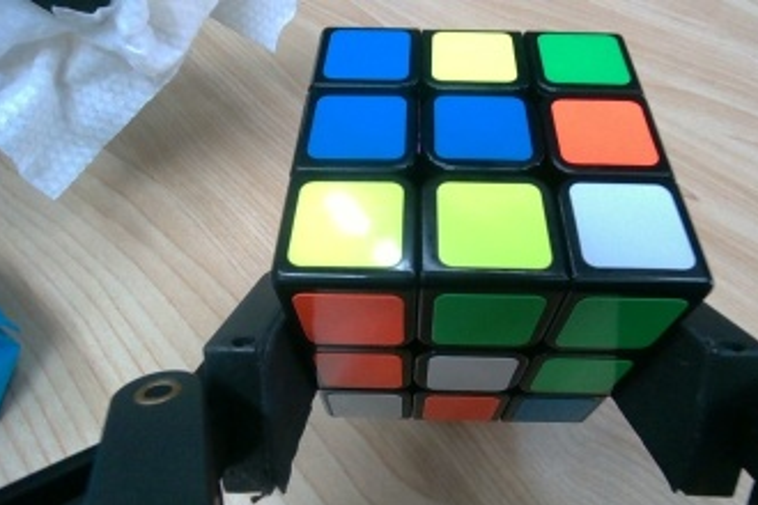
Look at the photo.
Q1. If I drag the colour cube at (490, 269) straight toward the wipe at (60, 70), which way does it move in the image, left or right?
A1. Left.

Q2. If this scene were split into depth-ordered layers for compositing, would the layer for the colour cube at (490, 269) sit above the layer for the wipe?
A2. Yes.

Q3. If a second camera were placed far out along the first camera's view direction, facing back at it, which object would it see as closer, the wipe or the colour cube at (490, 269)?
A3. The wipe.

Q4. Imagine looking back at the camera from the far side of the scene. Would the wipe be on your right or left compared to the colour cube at (490, 269)?
A4. Right.

